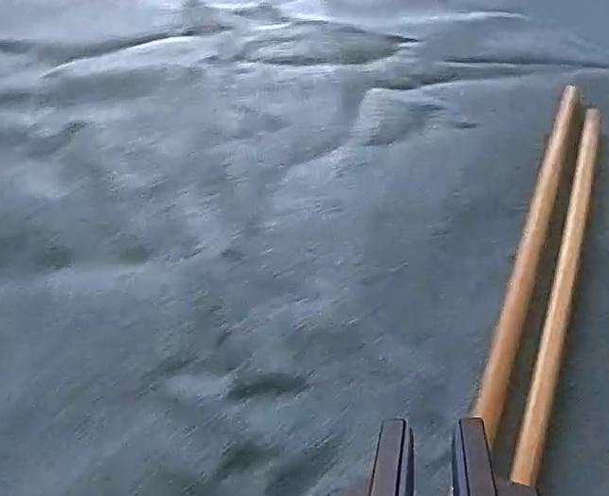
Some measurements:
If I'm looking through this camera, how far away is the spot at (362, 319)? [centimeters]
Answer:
Maybe 17.0 cm.
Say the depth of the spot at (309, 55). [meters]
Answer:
Roughly 0.250 m from the viewpoint.
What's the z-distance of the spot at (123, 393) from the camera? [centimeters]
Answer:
Looks like 15.2 cm.
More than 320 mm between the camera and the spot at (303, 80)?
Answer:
no
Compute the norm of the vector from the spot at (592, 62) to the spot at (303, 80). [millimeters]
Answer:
Close to 156 mm.
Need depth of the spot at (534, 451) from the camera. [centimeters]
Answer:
Roughly 14.0 cm.
